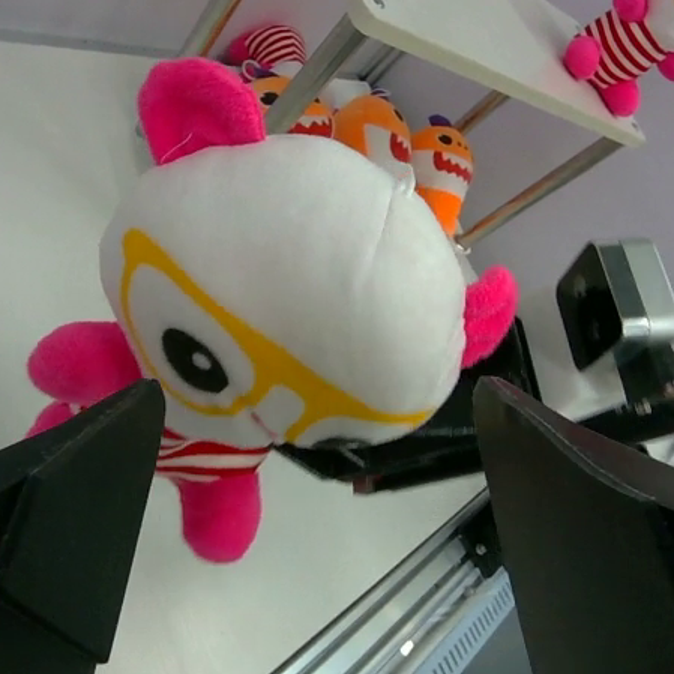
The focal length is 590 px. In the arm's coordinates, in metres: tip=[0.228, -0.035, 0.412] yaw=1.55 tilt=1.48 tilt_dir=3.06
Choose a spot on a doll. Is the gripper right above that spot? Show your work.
Doll: pixel (273, 303)
Spot straight below the gripper: (316, 394)
Error right in the picture ≈ -0.018 m
Error up in the picture ≈ 0.017 m
Picture right, in the arm's axes = (cos(yaw), sin(yaw)) = (cos(1.55), sin(1.55)) = (0.021, 1.000)
Picture up, in the arm's axes = (-sin(yaw), cos(yaw)) = (-1.000, 0.021)
Move = error right · picture right + error up · picture up = -0.018 · (0.021, 1.000) + 0.017 · (-1.000, 0.021) = (-0.017, -0.018) m
Target = tip + move = (0.228, -0.035) + (-0.017, -0.018) = (0.211, -0.053) m
Length of the move = √((-0.017)² + (-0.018)²) = 0.025 m
Lined up (within 0.02 m)? 0.025 ≥ 0.02, so no
